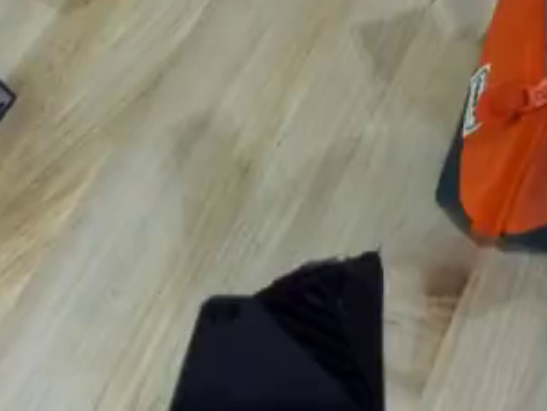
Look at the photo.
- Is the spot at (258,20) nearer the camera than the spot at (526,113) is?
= no
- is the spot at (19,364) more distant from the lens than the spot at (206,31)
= no
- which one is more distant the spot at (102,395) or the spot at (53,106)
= spot at (53,106)
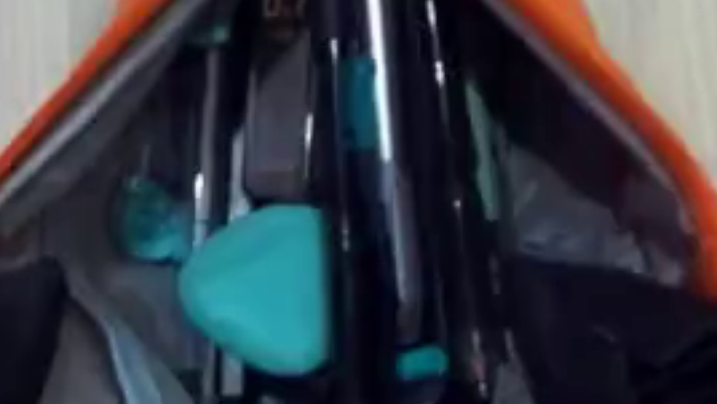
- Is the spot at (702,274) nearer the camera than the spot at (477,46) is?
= yes
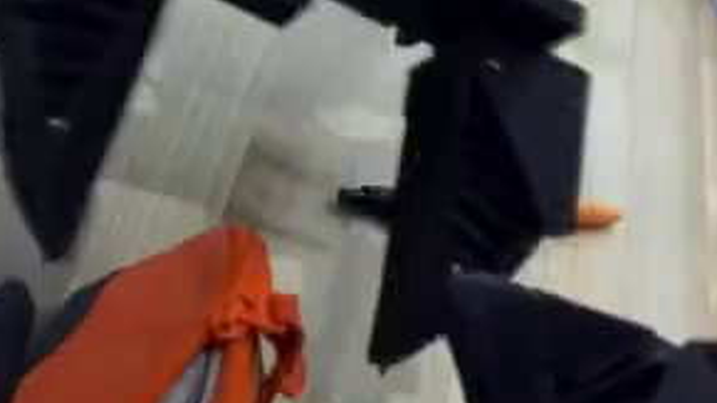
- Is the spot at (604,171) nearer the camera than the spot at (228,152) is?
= no
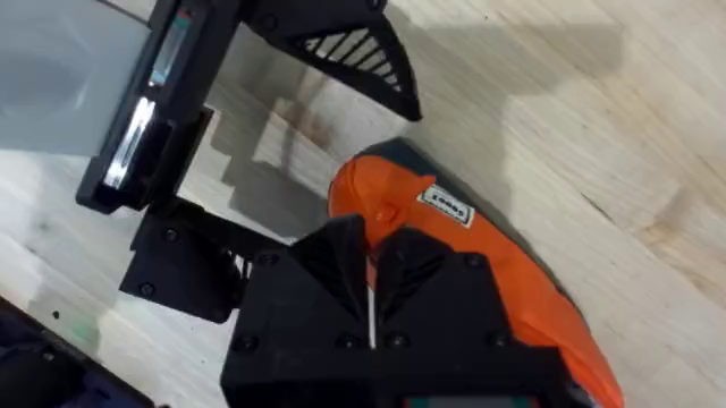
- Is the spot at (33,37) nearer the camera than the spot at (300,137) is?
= yes
